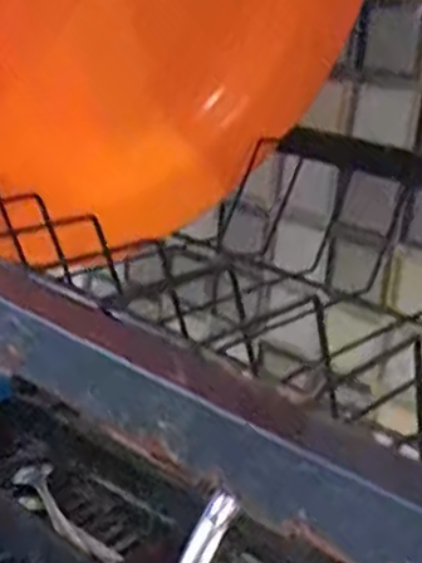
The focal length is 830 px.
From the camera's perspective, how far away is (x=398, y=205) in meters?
0.517

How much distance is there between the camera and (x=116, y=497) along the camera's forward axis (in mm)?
587

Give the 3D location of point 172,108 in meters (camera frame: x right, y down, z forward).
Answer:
(-0.017, -0.075, 0.361)

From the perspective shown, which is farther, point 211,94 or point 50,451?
point 50,451

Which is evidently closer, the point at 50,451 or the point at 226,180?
the point at 226,180

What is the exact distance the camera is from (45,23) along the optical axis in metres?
0.280

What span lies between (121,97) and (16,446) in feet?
1.233

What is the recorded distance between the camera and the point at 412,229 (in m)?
0.514

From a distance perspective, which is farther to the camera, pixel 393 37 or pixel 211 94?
pixel 393 37

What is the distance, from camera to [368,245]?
53.6 centimetres

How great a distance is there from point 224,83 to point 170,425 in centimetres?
24.7

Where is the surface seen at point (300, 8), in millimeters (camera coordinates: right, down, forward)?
(40, -121, 364)

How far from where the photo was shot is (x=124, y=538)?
0.556 m

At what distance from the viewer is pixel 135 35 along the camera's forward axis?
0.319 meters

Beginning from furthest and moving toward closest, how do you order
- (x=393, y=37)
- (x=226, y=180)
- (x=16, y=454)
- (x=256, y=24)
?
(x=16, y=454) → (x=393, y=37) → (x=226, y=180) → (x=256, y=24)

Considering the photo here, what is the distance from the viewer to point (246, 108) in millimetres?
388

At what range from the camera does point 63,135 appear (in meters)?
0.329

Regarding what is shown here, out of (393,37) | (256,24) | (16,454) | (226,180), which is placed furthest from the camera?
(16,454)

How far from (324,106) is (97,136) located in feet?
0.746

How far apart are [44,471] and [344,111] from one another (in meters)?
0.320

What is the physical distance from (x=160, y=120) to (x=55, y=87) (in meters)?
0.065

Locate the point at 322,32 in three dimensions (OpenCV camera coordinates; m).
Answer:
(0.051, -0.115, 0.378)

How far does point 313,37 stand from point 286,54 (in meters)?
0.015
